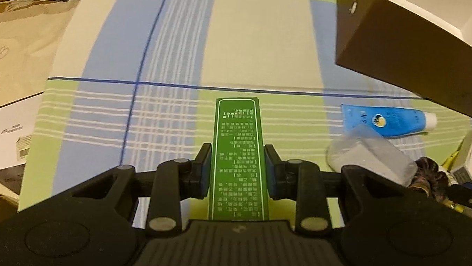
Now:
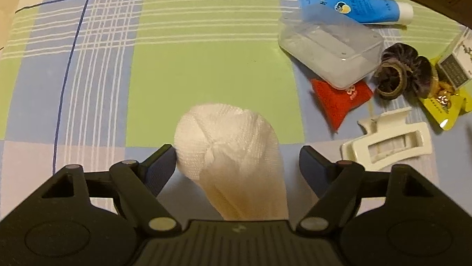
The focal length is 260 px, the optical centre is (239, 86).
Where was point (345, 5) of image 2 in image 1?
[381, 118]
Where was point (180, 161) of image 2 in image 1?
out of view
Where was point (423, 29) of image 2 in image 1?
[441, 131]
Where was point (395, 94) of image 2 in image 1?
hidden
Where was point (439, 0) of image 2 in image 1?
[458, 101]
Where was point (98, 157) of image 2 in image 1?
hidden
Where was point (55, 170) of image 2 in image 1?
out of view
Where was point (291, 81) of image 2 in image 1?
hidden
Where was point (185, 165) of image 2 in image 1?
out of view
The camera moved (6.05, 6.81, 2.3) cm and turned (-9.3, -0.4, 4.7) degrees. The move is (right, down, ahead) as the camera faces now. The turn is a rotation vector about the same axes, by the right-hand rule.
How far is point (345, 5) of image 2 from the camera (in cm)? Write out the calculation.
In image 1: (381, 118)
Lens distortion: too large to triangulate
Depth by eye ≈ 26.3 cm
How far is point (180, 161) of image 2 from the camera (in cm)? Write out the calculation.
In image 1: out of view, so can't triangulate
Depth by eye ≈ 14.1 cm
